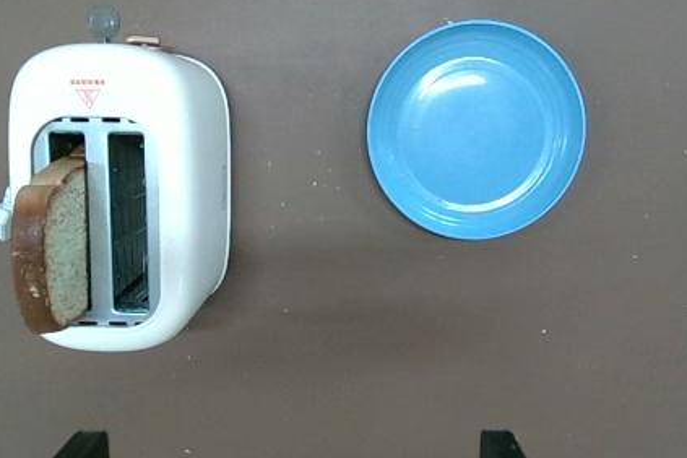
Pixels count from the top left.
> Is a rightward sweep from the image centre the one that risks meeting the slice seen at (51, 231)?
no
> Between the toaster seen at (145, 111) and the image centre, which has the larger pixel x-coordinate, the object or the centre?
the centre
